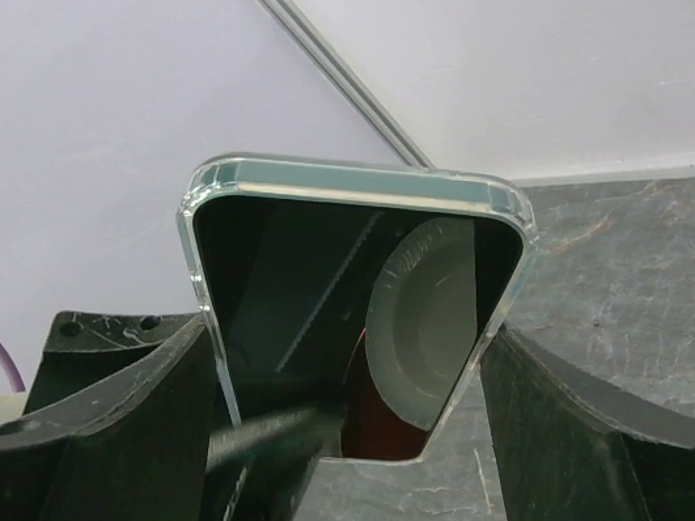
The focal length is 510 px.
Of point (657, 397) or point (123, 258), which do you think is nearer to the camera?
point (657, 397)

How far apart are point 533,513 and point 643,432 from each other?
0.045 m

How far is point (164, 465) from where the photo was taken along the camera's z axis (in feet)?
0.316

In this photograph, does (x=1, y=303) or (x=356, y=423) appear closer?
(x=356, y=423)

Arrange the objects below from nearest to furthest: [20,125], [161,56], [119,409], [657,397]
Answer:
[119,409] → [657,397] → [20,125] → [161,56]

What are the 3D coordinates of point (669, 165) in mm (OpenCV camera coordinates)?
(371, -109, 573)

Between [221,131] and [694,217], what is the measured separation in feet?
2.085

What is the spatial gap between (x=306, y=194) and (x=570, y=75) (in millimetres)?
583

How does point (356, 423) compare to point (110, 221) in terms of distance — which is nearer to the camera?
point (356, 423)

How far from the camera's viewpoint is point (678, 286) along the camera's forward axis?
1.535 feet

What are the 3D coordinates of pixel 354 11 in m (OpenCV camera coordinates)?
(0.010, -0.357, 0.725)

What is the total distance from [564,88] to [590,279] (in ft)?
0.760

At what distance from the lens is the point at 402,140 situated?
91.3 cm

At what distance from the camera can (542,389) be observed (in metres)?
0.095

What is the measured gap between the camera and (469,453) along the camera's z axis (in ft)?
1.691

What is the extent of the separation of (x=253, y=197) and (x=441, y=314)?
56 mm

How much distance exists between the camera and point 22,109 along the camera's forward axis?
26.52 inches

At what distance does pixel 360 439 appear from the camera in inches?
6.91

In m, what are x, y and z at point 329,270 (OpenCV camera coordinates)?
(-0.004, 0.002, 0.115)

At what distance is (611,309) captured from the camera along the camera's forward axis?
504mm

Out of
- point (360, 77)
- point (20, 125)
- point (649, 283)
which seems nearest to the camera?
point (649, 283)

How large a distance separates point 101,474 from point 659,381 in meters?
0.467

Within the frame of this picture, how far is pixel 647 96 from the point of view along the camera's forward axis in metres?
0.535
